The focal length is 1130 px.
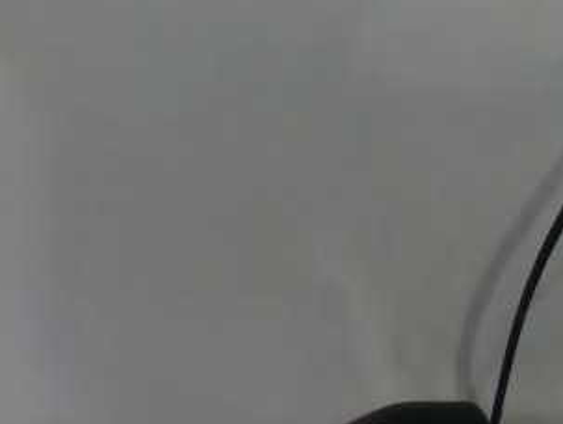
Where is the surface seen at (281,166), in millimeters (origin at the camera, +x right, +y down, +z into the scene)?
(0, -12, 295)

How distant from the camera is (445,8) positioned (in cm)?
30.6

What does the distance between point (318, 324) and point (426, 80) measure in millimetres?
70

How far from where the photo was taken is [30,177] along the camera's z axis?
299 millimetres

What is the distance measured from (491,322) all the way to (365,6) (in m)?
0.091

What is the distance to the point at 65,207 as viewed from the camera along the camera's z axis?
11.64 inches

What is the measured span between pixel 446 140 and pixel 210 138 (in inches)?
2.36

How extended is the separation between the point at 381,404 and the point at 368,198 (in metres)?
0.052

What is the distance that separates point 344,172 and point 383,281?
31 mm

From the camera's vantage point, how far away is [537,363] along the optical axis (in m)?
0.273

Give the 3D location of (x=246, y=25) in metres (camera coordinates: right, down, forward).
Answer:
(-0.010, -0.051, 0.309)

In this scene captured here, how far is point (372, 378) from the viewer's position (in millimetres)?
275

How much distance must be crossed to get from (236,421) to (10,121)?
0.341ft

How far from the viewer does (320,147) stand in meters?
0.296

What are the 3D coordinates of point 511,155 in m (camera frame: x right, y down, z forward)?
(0.057, -0.014, 0.291)

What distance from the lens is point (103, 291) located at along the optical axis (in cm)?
28.7

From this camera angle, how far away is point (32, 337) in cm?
28.4

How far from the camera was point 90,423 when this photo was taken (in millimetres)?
276
